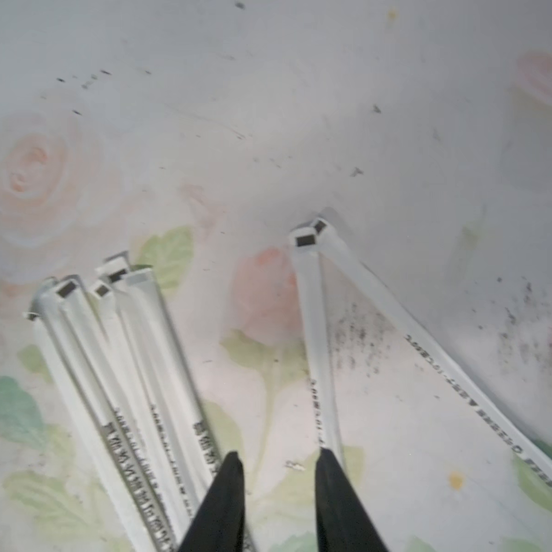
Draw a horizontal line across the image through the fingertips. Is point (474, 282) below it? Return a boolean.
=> False
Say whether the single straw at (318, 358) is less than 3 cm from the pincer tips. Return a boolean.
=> False
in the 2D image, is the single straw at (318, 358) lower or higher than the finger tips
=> Higher
